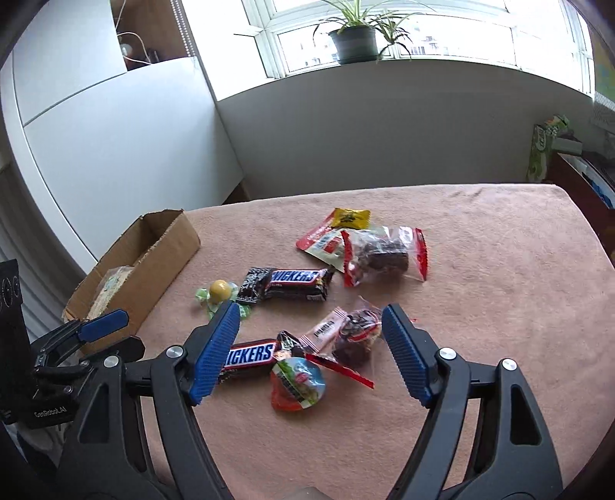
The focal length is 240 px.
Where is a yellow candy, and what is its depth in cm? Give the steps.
Location: (344, 217)
Edges: (333, 217), (369, 220)
Apparent size = sqrt((369 - 333)^2 + (220 - 217)^2) = 36 px
Actual size ≈ 4.4 cm
Distance = focal length * actual size / apparent size = 240 * 4.4 / 36 = 29.3 cm
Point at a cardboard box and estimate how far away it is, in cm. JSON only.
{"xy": [161, 242], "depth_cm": 27.0}
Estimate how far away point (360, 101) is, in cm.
60.0
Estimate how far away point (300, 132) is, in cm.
70.7
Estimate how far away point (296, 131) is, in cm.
70.8
